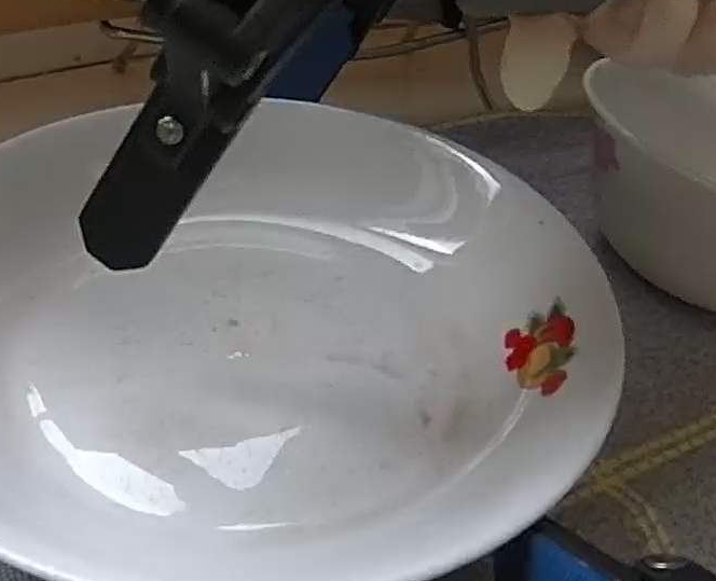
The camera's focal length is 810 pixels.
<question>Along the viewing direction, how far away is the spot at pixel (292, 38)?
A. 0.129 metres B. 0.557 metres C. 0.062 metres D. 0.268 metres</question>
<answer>A</answer>
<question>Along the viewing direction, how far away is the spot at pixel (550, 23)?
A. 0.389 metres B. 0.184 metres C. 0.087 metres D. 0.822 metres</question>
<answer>B</answer>
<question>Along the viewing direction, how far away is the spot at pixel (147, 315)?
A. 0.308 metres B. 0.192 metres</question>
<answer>B</answer>
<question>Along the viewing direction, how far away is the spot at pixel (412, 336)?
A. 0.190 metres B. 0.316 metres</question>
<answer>A</answer>
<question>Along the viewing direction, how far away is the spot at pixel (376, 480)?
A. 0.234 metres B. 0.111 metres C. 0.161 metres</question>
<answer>C</answer>
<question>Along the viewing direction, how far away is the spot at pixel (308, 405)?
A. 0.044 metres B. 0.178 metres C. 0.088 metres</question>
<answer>B</answer>
